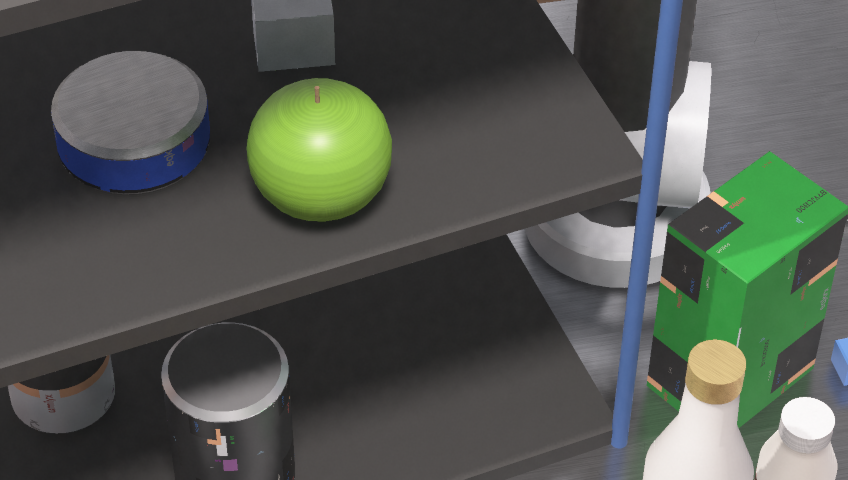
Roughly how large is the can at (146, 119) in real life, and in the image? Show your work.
Real span ≈ 8.3 cm
Endpoints: (55, 135), (207, 109)
Span in pixels = sqrt((207 - 55)^2 + (135 - 109)^2) = 154 px
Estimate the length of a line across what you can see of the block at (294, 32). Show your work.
Real span ≈ 4.5 cm
Endpoints: (254, 36), (333, 30)
Span in pixels = sqrt((333 - 254)^2 + (36 - 30)^2) = 79 px
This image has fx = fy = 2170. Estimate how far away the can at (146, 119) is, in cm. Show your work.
Depth = focal length * real span / span in pixels = 2170 * 8.3 / 154 = 117.0 cm
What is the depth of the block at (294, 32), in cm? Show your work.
Depth = focal length * real span / span in pixels = 2170 * 4.5 / 79 = 123.6 cm
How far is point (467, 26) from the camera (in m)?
1.281
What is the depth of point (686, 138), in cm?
139.4
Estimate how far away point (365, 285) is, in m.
1.452
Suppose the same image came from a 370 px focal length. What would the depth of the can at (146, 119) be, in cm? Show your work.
Depth = focal length * real span / span in pixels = 370 * 8.3 / 154 = 19.9 cm
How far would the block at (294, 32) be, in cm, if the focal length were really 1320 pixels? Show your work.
Depth = focal length * real span / span in pixels = 1320 * 4.5 / 79 = 75.2 cm
